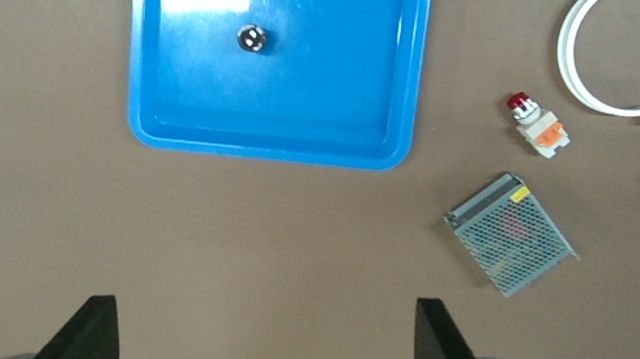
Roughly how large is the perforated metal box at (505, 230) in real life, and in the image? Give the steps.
Actual size ≈ 12.0 cm
Edge pixels: (479, 194), (538, 275)
Apparent size = √((538 − 479)² + (275 − 194)²) = 100 px
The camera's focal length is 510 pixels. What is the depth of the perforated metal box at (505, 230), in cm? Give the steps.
Depth = focal length × actual size ÷ apparent size = 510 × 12.0 ÷ 100 = 61.2 cm
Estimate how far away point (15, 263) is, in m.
0.660
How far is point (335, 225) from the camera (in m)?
0.643
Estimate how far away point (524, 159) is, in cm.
62.3
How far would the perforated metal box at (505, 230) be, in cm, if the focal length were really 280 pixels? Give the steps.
Depth = focal length × actual size ÷ apparent size = 280 × 12.0 ÷ 100 = 33.6 cm
